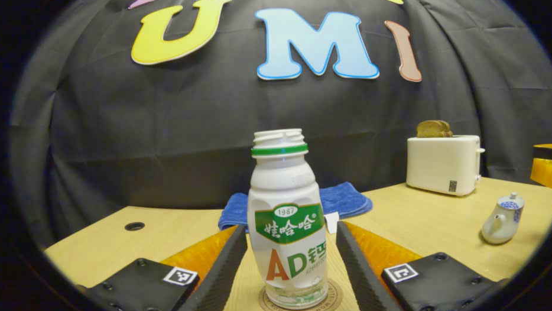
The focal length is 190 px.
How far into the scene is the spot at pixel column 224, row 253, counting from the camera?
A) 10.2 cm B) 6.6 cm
A) 10.2 cm
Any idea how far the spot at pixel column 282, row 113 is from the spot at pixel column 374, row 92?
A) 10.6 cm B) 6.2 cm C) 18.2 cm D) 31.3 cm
D) 31.3 cm
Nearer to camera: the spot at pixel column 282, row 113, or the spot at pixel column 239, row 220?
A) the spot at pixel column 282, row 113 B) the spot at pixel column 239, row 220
B) the spot at pixel column 239, row 220
